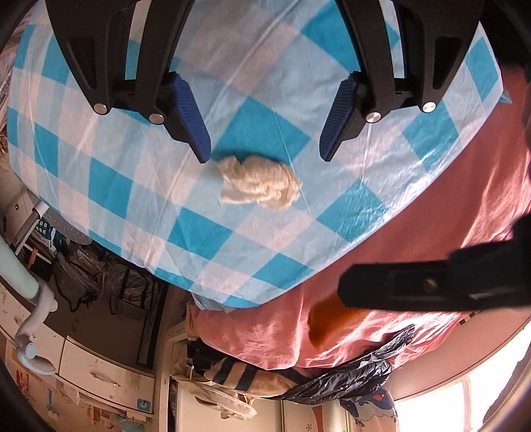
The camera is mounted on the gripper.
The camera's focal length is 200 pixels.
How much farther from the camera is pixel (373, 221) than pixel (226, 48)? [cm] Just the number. 9.1
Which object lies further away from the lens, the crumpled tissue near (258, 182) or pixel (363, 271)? crumpled tissue near (258, 182)
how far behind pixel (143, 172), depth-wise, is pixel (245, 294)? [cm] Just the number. 11.9
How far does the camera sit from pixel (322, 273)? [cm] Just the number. 25.0
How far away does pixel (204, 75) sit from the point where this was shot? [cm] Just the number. 10.9
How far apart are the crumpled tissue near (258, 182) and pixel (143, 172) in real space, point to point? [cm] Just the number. 10.0
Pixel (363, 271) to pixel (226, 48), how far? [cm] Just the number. 14.1
